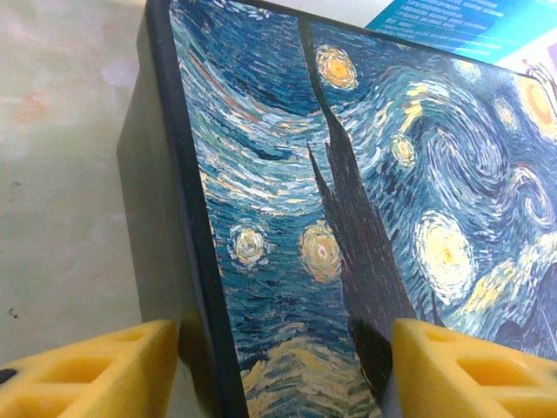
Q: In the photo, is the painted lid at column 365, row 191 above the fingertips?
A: Yes
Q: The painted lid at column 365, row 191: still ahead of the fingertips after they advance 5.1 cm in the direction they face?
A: No
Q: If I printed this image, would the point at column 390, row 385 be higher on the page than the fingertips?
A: No
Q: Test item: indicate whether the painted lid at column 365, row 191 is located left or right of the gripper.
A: Right
